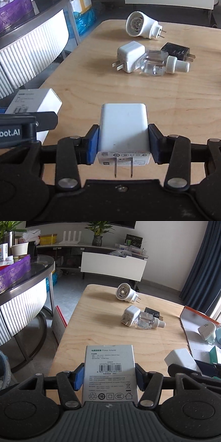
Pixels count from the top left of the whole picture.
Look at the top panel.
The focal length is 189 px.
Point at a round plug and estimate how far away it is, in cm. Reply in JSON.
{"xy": [141, 28], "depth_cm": 36.2}
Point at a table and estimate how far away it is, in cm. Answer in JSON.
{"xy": [184, 98], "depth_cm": 25.3}
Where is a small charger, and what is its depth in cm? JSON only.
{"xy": [177, 52], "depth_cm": 30.6}
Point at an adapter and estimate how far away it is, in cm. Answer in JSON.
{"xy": [130, 56], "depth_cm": 28.7}
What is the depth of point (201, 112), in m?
0.23
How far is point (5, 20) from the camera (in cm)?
40.1
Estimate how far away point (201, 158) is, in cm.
8.5
